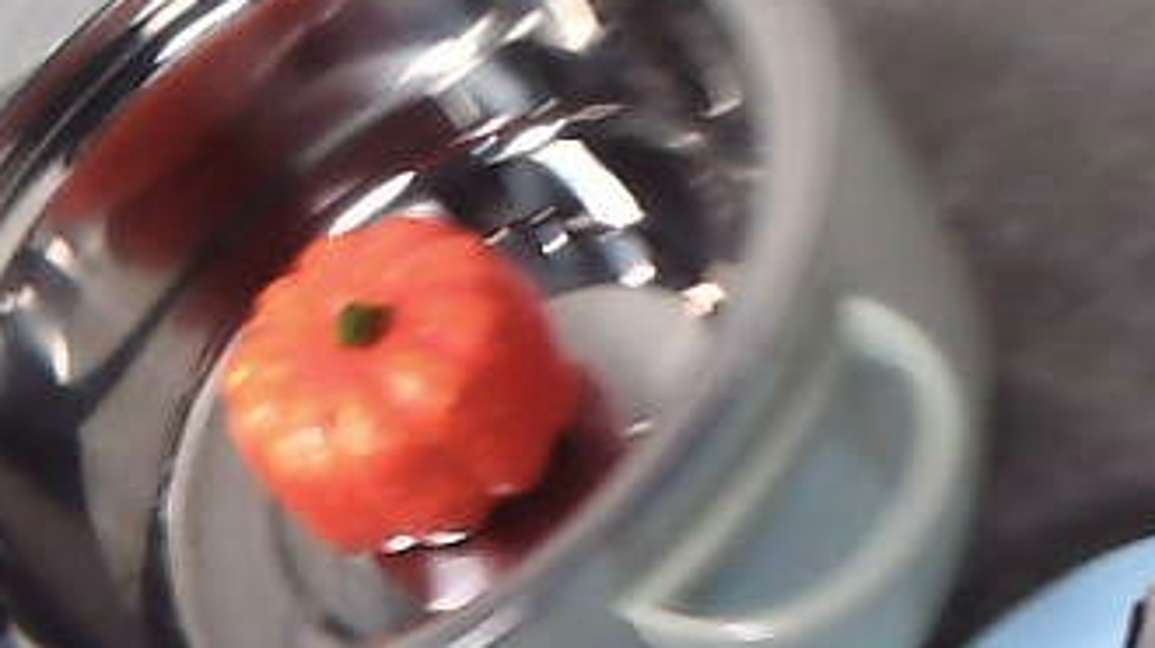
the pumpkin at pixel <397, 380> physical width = 7.4 centimeters.
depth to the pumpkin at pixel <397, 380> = 34.3 centimeters.
